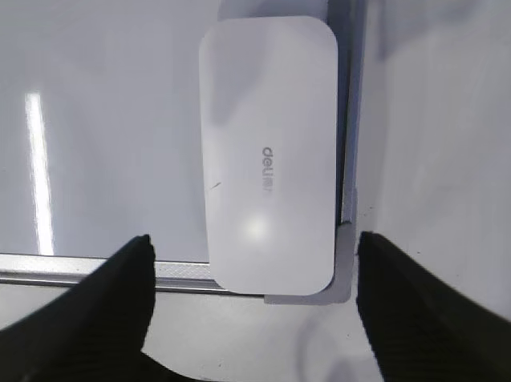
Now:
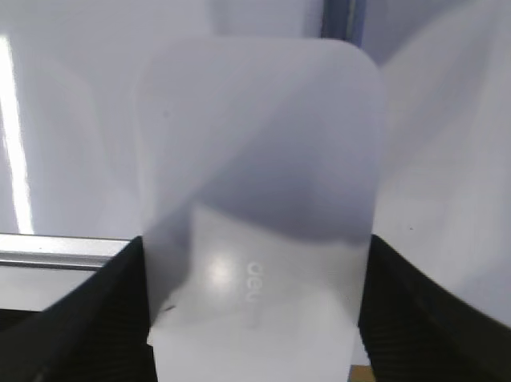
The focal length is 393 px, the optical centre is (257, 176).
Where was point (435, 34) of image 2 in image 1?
[428, 75]
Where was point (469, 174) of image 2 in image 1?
[471, 199]
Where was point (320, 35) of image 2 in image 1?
hidden
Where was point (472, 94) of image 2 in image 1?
[467, 125]
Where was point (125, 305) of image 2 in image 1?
on the gripper
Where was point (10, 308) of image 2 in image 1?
hidden
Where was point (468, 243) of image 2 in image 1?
[477, 267]
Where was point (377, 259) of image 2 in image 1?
on the gripper
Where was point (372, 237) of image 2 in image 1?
on the gripper
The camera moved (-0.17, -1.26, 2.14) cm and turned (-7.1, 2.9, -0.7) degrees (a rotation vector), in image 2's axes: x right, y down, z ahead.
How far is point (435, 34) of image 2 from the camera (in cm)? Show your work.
In image 1: (428, 75)
Lens distortion: small
Without the rotation = (428, 75) rotated by (7.1, -2.9, 0.7) degrees = (413, 26)
Parallax in x = 413 - 435 = -22 px
Pixels from centre = 413 - 257 = 156 px
Depth = (focal length * move right - pixels from centre * move ahead) / parallax = (393 * (-0.17) - 156 * 2.14) / (-22) = (-66.81 - 333.84) / (-22) = -400.65 / (-22) = 18.2 cm
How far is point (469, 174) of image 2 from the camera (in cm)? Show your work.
In image 1: (471, 199)
Lens distortion: small
Without the rotation = (471, 199) rotated by (7.1, -2.9, 0.7) degrees = (446, 153)
Parallax in x = 446 - 469 = -23 px
Pixels from centre = 446 - 257 = 189 px
Depth = (focal length * move right - pixels from centre * move ahead) / parallax = (393 * (-0.17) - 189 * 2.14) / (-23) = (-66.81 - 404.46) / (-23) = -471.27 / (-23) = 20.5 cm
